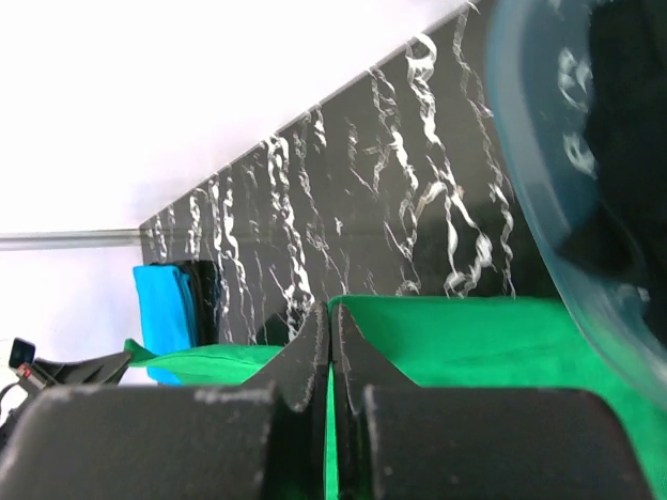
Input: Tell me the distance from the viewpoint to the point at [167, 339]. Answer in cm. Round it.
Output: 71 centimetres.
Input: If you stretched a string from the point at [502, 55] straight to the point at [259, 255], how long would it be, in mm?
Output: 390 millimetres.
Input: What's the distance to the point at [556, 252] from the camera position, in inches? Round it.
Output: 8 inches.
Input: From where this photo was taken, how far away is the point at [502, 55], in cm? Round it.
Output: 22 centimetres.
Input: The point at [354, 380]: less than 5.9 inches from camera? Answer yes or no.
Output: Yes.
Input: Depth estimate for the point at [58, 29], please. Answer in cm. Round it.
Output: 27 centimetres.
